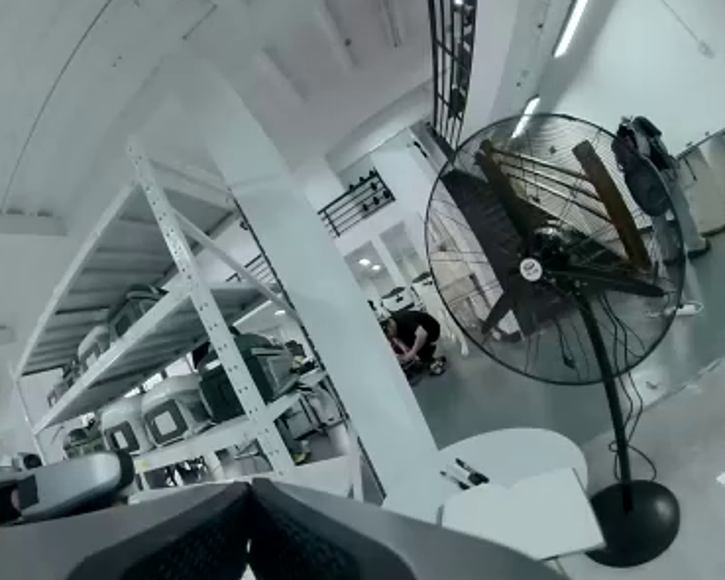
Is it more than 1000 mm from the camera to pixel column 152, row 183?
No.
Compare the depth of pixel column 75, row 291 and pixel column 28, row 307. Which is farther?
Pixel column 28, row 307.
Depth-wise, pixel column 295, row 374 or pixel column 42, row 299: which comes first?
Pixel column 295, row 374.
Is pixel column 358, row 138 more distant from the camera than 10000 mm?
No.
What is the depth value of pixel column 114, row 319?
Approx. 882 mm.
